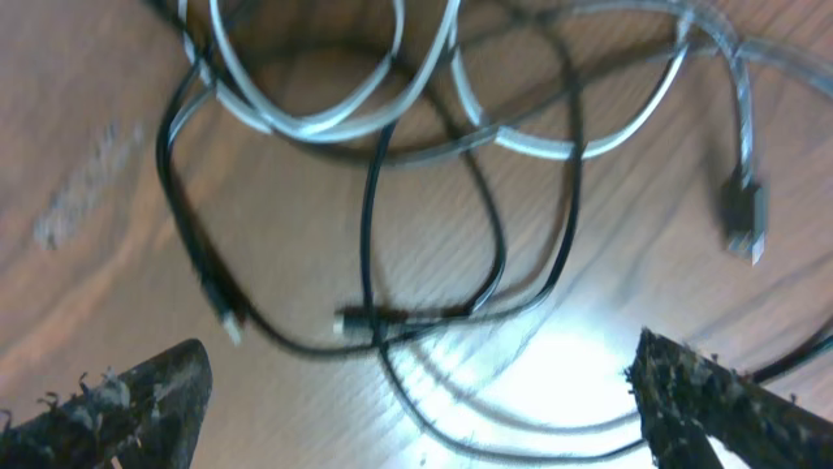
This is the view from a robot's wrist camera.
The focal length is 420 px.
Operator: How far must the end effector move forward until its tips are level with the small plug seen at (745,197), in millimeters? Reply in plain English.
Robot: Along where the gripper points, the separation between its tips and the small plug seen at (745,197) is 111 millimeters.
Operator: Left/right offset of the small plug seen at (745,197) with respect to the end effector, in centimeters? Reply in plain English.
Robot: The TCP must translate sideways to align with the small plug seen at (745,197), by 15.2 centimeters to the right.
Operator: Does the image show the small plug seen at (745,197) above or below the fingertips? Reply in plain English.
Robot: The small plug seen at (745,197) appears above the fingertips in the image.
